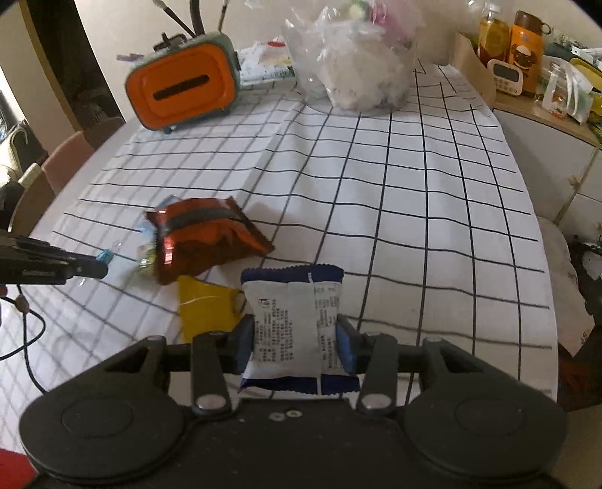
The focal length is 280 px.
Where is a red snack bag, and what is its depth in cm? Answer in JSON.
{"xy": [201, 235], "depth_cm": 21.5}
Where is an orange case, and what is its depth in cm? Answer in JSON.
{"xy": [191, 80], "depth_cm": 37.2}
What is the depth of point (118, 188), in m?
0.370
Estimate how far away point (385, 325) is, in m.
0.199
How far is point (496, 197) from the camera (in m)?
0.253
